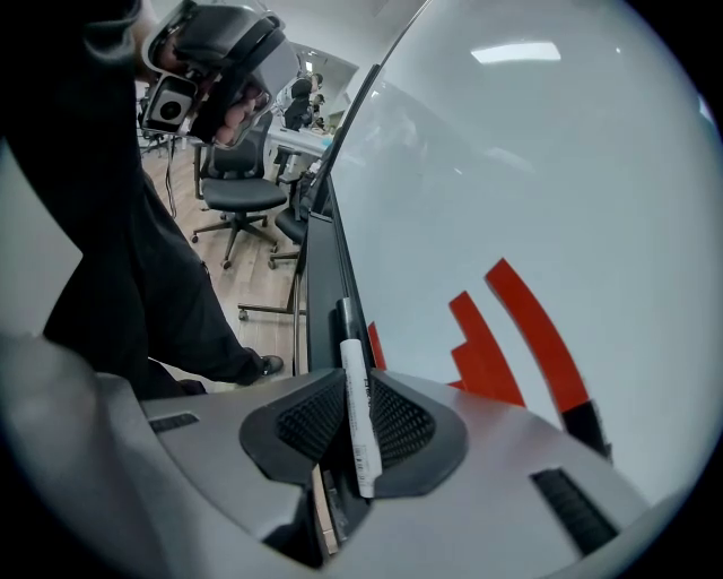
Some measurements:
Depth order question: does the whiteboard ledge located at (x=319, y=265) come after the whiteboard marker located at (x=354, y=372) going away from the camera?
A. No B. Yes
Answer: B
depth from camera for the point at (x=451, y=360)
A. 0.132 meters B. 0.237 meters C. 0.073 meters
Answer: C
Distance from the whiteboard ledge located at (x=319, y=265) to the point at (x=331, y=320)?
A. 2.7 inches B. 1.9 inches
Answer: A
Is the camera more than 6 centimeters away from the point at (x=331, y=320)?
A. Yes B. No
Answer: A
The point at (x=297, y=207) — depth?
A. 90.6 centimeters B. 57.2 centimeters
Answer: A
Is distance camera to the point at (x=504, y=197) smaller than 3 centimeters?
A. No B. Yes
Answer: A
